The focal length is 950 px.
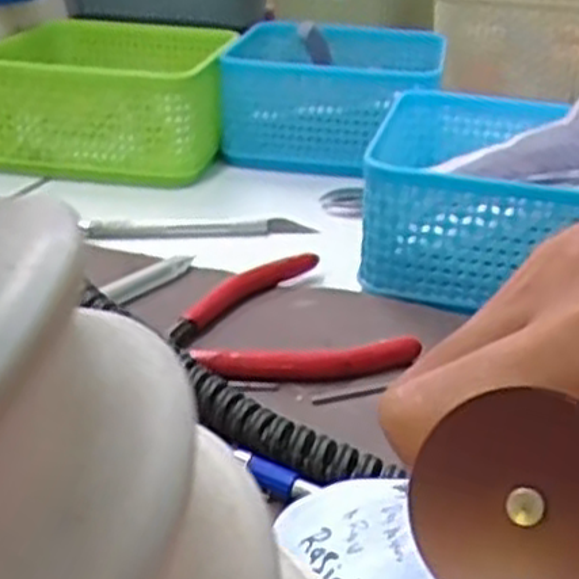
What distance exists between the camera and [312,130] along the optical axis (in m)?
0.54

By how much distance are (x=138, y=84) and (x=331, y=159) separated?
0.12 meters

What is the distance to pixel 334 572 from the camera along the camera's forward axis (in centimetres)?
22.6

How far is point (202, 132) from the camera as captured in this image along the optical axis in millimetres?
531

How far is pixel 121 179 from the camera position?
1.742ft

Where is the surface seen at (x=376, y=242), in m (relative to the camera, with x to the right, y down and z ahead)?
(0.036, -0.020, 0.396)

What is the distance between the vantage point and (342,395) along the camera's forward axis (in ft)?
1.12

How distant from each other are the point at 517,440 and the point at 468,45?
0.61 metres

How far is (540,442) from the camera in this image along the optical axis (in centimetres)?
13.0

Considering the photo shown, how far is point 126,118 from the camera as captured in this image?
1.681 feet

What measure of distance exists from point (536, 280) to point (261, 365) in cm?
16.6

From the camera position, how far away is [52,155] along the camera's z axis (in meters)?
0.53

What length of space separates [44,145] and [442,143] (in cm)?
21.6

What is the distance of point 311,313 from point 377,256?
3.7 centimetres

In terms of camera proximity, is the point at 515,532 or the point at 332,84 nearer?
the point at 515,532

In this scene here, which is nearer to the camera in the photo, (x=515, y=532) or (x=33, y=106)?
(x=515, y=532)

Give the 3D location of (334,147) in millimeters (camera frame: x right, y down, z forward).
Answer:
(26, -82, 545)

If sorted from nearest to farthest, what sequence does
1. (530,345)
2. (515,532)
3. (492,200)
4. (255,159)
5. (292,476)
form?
(515,532), (530,345), (292,476), (492,200), (255,159)

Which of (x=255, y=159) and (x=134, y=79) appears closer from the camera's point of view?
(x=134, y=79)

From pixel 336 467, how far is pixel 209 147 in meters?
0.30

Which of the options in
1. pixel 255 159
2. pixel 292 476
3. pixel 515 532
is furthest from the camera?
pixel 255 159

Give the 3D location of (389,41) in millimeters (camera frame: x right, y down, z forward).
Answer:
(65, -161, 609)

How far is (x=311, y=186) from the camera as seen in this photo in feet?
1.75
